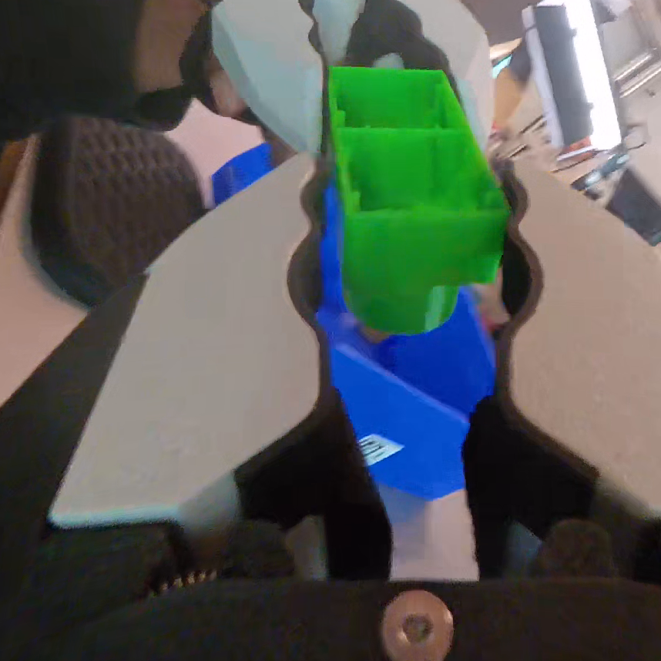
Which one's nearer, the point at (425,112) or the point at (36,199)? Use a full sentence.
The nearer to the camera, of the point at (425,112) and the point at (36,199), is the point at (425,112).
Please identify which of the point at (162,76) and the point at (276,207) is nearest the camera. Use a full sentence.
The point at (162,76) and the point at (276,207) differ in depth, and the closer of them is the point at (276,207).
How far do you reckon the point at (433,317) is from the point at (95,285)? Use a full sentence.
The 3D distance between the point at (433,317) and the point at (95,285) comes to 276 millimeters.
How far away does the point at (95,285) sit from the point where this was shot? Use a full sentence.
The camera is separated from the point at (95,285) by 365 millimeters.
